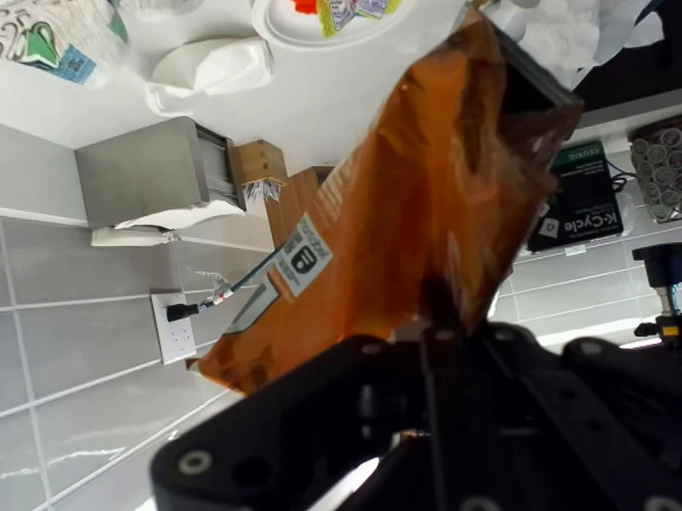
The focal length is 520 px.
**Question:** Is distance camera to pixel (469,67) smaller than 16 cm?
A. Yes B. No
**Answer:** A

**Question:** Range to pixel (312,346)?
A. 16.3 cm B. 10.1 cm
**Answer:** A

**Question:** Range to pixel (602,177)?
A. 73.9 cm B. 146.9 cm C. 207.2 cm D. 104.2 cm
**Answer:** B

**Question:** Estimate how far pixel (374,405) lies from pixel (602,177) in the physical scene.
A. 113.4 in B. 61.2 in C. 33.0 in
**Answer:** B

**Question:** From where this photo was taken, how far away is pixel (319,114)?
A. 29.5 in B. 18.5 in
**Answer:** A

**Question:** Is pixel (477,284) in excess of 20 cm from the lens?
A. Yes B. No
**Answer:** B

